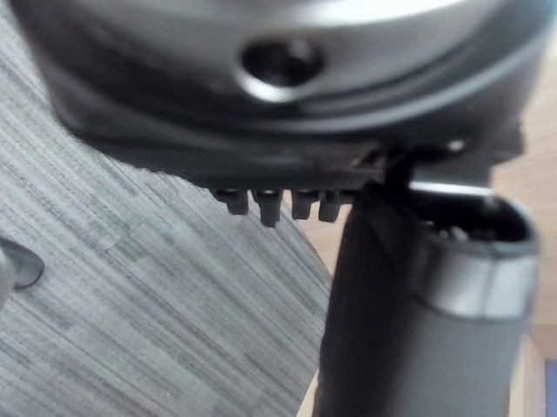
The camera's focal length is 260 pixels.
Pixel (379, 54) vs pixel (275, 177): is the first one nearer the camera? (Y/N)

Y

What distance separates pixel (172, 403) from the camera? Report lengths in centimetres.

about 52.0 cm

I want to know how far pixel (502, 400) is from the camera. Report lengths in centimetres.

about 4.7 cm

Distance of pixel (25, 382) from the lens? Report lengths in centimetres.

about 39.6 cm

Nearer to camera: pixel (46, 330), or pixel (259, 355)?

pixel (46, 330)

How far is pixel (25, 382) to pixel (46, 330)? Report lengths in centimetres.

about 8.2 cm

